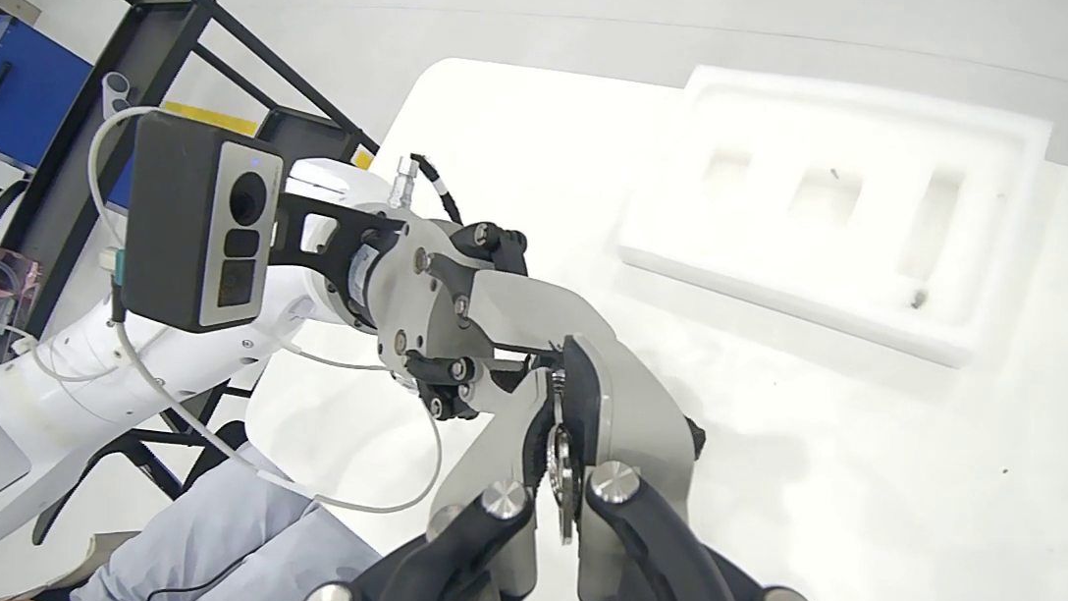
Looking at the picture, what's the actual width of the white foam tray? The white foam tray has a width of 207 mm.
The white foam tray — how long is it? Along its longest axis, the white foam tray measures 310 mm.
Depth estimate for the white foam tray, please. The range from the camera to the white foam tray is 386 mm.
